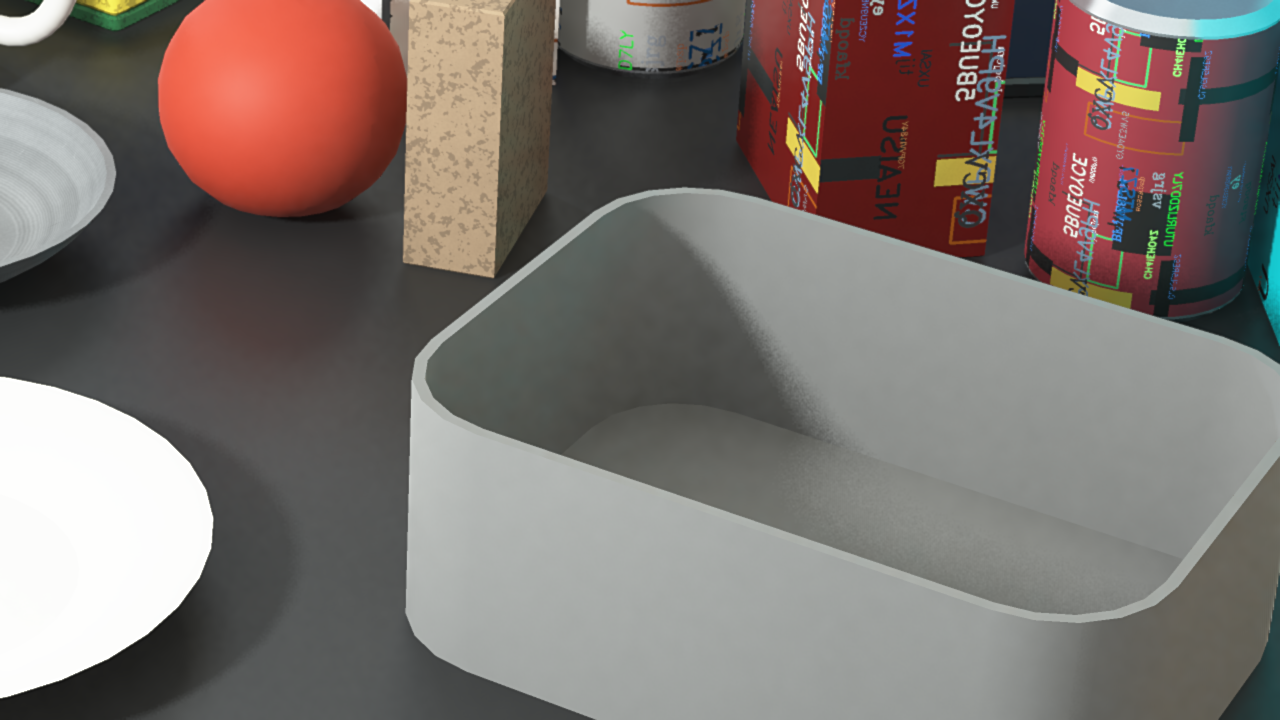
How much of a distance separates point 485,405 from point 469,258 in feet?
0.53

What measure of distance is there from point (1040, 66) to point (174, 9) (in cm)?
32.6

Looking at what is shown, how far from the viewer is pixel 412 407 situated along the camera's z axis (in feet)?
3.15

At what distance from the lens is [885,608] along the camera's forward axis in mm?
893

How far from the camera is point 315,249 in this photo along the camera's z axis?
46.37 inches

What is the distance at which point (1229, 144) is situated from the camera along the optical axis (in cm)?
113.3

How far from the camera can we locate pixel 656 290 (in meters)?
1.08

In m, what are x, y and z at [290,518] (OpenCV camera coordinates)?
(-0.102, 0.046, 1.036)

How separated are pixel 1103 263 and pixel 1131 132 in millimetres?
49

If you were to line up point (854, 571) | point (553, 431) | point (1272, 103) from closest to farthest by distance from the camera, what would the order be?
point (854, 571), point (553, 431), point (1272, 103)

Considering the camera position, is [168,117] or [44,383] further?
[168,117]

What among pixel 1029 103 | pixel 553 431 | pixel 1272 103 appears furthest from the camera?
pixel 1029 103

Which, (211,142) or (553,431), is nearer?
(553,431)

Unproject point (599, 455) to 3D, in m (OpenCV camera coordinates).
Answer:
(-0.012, 0.029, 1.069)

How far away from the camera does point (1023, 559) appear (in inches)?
40.65

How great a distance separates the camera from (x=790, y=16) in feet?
3.89

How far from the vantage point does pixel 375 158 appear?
117.2cm

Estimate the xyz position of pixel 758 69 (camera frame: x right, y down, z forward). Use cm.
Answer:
(4.1, -10.1, 122.8)

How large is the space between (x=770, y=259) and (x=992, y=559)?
114mm

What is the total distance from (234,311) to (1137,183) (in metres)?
0.29

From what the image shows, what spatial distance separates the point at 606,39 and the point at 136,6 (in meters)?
0.18

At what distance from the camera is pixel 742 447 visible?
107.8cm
